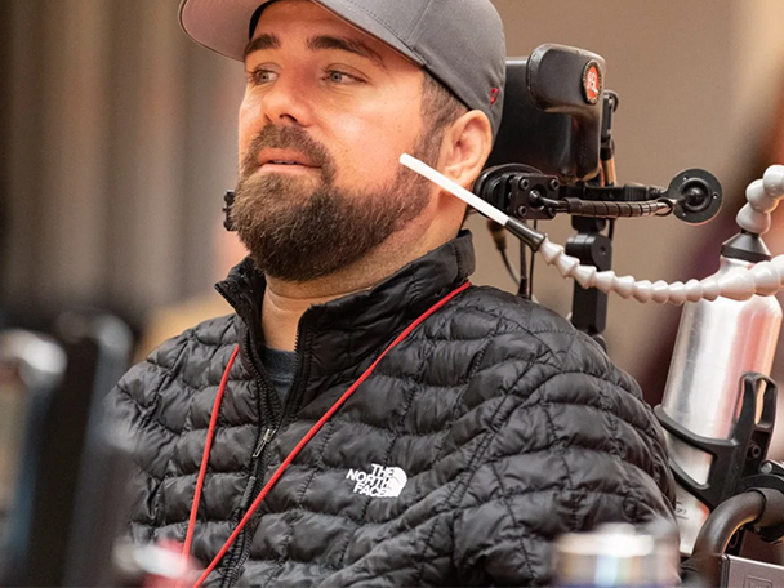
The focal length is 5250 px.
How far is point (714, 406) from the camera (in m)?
4.411
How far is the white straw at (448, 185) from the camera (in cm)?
435.9
